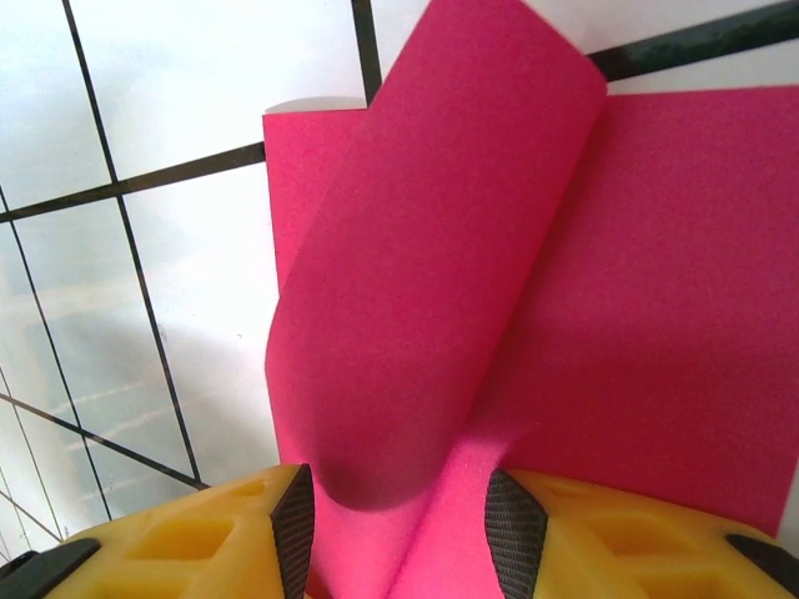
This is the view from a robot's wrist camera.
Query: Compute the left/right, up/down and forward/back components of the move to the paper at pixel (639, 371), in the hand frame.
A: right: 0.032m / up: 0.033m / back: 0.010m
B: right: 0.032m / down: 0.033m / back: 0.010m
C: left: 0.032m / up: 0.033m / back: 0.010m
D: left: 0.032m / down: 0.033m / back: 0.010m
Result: A
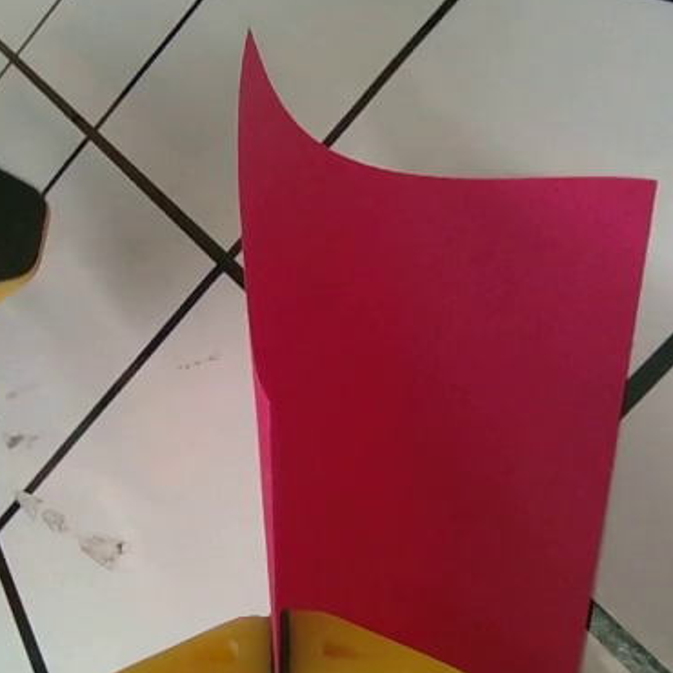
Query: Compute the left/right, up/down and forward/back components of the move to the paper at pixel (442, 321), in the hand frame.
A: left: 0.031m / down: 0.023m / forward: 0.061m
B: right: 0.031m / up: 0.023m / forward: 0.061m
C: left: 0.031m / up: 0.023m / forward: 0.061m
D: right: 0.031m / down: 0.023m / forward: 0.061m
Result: B
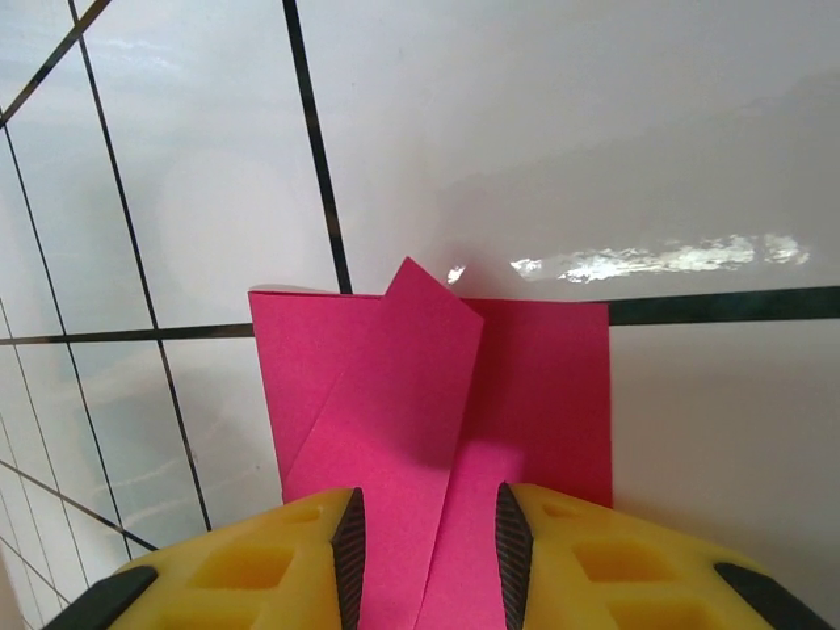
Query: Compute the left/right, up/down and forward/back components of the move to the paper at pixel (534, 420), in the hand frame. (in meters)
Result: right: 0.018m / up: 0.016m / forward: 0.005m
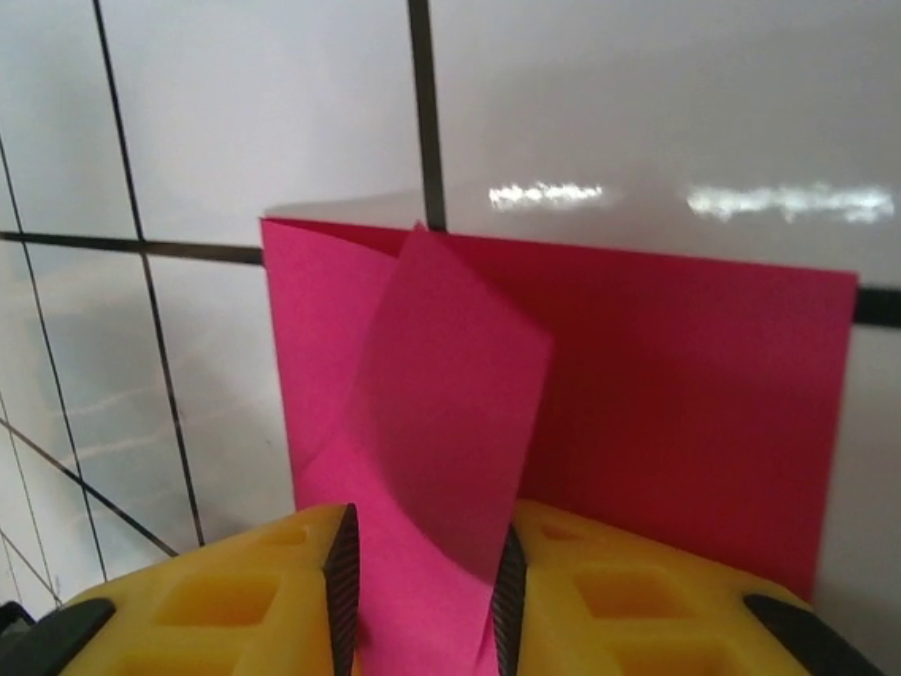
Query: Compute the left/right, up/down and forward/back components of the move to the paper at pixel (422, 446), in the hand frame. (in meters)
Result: left: 0.000m / up: 0.008m / forward: 0.010m
